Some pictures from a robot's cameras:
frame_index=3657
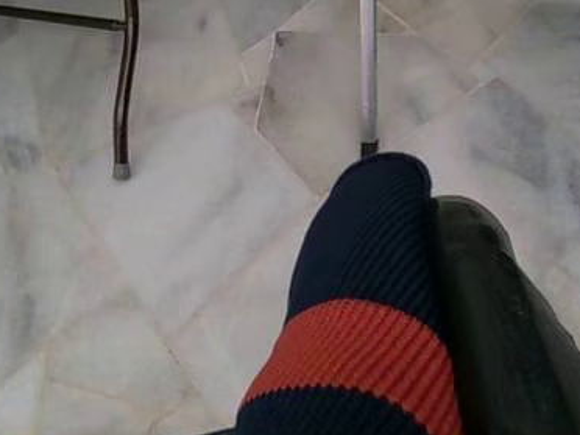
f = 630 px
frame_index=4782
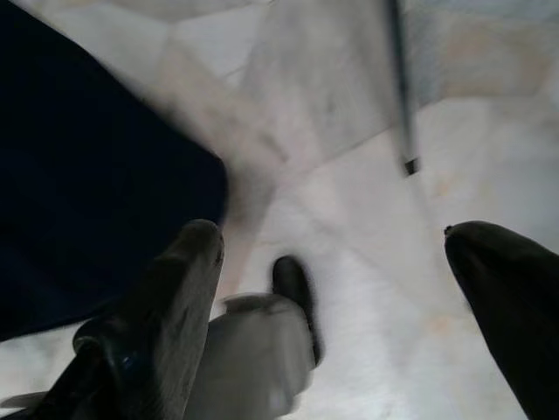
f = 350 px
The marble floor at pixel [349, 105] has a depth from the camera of 0.602 m.
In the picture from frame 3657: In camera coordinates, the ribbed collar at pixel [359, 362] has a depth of 0.060 m.
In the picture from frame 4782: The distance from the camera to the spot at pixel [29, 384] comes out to 0.663 m.
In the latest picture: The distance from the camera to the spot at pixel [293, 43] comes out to 0.622 m.
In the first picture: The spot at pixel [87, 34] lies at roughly 1.119 m from the camera.
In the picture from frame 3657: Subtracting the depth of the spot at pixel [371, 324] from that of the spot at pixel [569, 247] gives 0.721 m.
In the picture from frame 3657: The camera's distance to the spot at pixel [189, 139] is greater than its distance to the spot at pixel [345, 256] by 0.900 m.
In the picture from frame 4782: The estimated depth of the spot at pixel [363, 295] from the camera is 0.589 m.
